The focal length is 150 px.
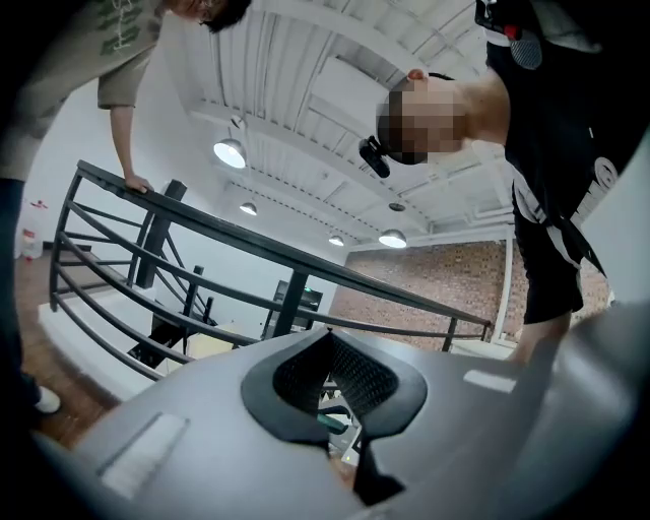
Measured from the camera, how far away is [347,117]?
1397 mm

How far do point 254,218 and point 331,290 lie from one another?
4092mm

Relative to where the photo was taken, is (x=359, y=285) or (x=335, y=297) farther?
(x=335, y=297)

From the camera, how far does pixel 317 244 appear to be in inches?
233.54

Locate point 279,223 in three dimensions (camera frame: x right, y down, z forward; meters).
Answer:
(-1.709, -1.232, 5.395)

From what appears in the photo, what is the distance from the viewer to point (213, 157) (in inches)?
117.89

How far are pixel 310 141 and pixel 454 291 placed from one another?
145.10 inches

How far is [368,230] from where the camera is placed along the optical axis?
4.893 meters

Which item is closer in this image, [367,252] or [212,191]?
[212,191]

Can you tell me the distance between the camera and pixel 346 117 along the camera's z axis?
1.396 meters

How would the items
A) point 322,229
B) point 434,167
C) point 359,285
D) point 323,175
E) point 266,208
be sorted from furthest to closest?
point 322,229
point 266,208
point 323,175
point 434,167
point 359,285

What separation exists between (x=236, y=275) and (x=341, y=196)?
164.93 inches

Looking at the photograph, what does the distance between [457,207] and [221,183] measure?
6.276m

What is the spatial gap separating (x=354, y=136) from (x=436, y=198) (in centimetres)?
187.4

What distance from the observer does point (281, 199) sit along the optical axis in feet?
16.618

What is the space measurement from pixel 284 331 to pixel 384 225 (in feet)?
15.037

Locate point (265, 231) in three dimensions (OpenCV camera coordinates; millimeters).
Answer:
(-2171, -948, 5202)

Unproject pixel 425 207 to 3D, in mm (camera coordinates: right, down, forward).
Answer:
(2090, -1065, 2860)

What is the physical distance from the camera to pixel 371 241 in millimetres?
5660

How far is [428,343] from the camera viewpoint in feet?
8.064

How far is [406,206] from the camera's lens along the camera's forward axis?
2.959 m

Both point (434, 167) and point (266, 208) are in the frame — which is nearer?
point (434, 167)

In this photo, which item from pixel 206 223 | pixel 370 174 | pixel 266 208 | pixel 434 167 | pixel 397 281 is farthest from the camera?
pixel 266 208
